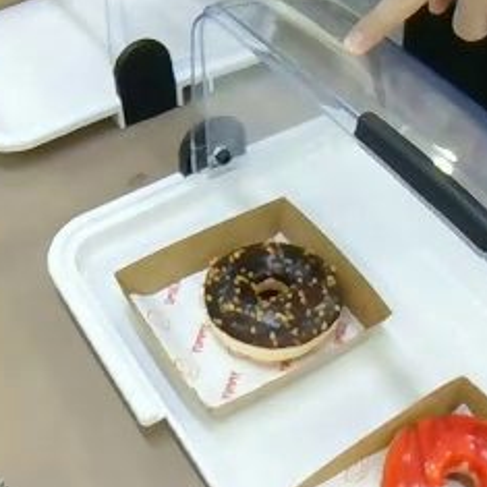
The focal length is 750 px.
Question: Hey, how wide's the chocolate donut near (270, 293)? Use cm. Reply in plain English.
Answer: From the image, the width of the chocolate donut near (270, 293) is estimated at 8.8 cm.

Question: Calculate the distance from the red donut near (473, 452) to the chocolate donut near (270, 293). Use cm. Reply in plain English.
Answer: Going straight from the red donut near (473, 452) to the chocolate donut near (270, 293) covers 16.8 cm.

